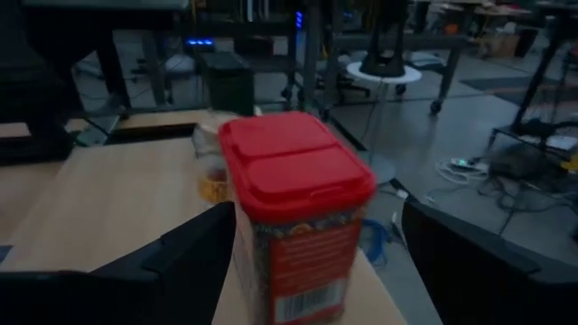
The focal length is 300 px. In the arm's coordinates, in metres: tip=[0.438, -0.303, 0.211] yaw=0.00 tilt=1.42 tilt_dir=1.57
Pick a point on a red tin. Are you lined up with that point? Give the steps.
Red tin: pixel (293, 207)
Where the gripper would land if lowered straight down: (320, 214)
Gap right in the image ~ -0.011 m
Gap up in the image ~ -0.016 m, ignoring height (the point only appears above the landing spot because of the viewpoint)
Image right, in the arm's axes = (cos(yaw), sin(yaw)) = (cos(0.00), sin(0.00)) = (1.000, 0.000)
Image up, in the arm's axes = (-sin(yaw), cos(yaw)) = (0.000, 1.000)
Move = gap right * image right + gap up * image up = -0.011 * (1.000, 0.000) + (-0.016) * (0.000, 1.000) = (-0.011, -0.016) m
Goal = tip + move = (0.438, -0.303) + (-0.011, -0.016) = (0.427, -0.319) m
Distance to move = sqrt((-0.011)**2 + (-0.016)**2) = 0.019 m
Lined up (within 0.02 m)? 0.019 < 0.02, so yes
